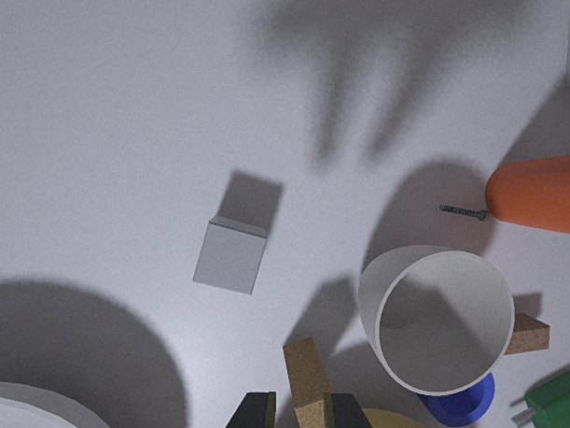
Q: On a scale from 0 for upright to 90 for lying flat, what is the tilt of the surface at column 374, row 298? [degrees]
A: 3°
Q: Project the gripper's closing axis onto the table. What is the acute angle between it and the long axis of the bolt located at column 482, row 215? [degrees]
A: 10°
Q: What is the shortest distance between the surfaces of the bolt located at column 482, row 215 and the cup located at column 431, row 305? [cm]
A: 2.9 centimetres
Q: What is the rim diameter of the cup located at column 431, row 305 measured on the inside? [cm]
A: 6.9 centimetres
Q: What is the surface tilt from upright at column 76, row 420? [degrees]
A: 14°
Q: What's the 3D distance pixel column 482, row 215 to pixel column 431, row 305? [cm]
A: 6.7 centimetres
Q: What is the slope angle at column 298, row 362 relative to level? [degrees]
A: 90°
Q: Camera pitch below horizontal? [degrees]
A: 82°
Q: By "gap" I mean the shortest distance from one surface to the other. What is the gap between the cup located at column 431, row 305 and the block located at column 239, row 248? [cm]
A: 5.7 centimetres
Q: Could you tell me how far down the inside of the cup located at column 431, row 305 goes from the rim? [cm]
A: 5.1 centimetres
